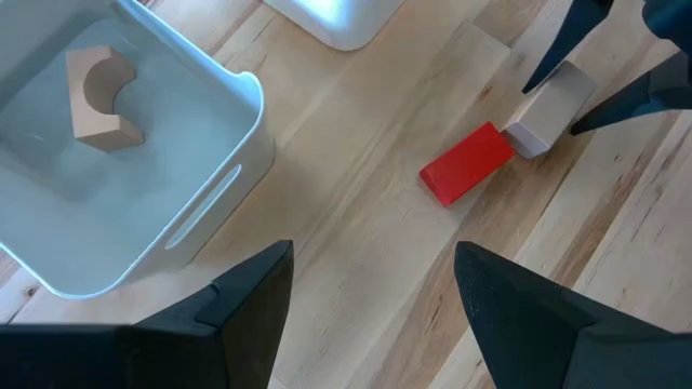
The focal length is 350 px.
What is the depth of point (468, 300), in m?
0.097
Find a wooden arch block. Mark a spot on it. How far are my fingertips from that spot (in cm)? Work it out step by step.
Where the fingertips would meet: at (380, 259), depth ≈ 11.0 cm
Wooden arch block: at (103, 99), depth ≈ 24.5 cm
Forward = object depth - fingertip depth = 24.5 - 11.0 = 13.5 cm
Right of the fingertips ≈ -18.4 cm
Down from the fingertips ≈ -8.9 cm
Straight-line distance = √(forward² + right² + down²) = √(13.5² + (-18.4)² + (-8.9)²) = 24.5 cm
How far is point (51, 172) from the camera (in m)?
0.247
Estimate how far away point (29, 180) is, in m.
0.240
